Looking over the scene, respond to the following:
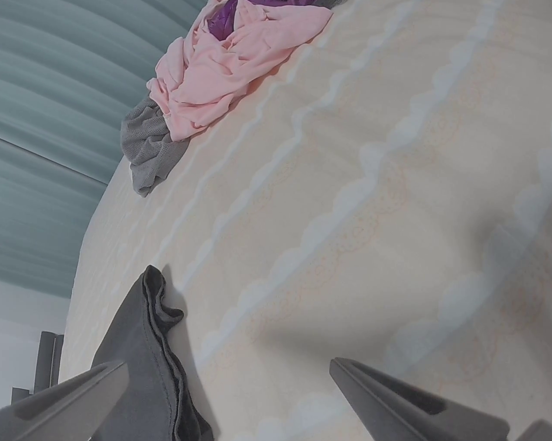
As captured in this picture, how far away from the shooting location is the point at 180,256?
22.0 centimetres

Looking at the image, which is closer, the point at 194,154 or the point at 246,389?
the point at 246,389

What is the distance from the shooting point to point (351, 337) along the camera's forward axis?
0.320 feet

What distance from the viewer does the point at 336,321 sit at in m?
0.105

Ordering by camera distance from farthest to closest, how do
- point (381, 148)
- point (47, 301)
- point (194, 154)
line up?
point (47, 301)
point (194, 154)
point (381, 148)

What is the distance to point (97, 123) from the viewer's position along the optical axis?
111.5 centimetres

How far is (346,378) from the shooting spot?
0.074 m

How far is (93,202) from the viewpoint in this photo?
4.513 ft

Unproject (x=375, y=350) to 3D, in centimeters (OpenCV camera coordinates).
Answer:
(4.7, 5.5, 8.9)

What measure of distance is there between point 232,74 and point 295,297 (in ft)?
0.828

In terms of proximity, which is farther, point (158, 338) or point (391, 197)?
point (158, 338)

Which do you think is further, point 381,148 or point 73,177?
point 73,177

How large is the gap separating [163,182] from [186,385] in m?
0.310

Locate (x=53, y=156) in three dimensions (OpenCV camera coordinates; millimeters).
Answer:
(-1451, -510, 1040)

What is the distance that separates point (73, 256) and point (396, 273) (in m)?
2.396

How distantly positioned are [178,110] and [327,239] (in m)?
0.280

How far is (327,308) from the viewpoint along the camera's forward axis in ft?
0.364

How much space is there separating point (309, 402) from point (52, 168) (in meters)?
1.898

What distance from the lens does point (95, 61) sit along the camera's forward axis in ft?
2.986

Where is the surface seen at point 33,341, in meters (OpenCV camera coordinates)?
(-2.484, 1.211, 1.248)

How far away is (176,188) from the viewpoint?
0.967ft

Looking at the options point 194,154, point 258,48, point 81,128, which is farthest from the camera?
point 81,128

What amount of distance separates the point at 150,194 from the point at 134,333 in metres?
0.265
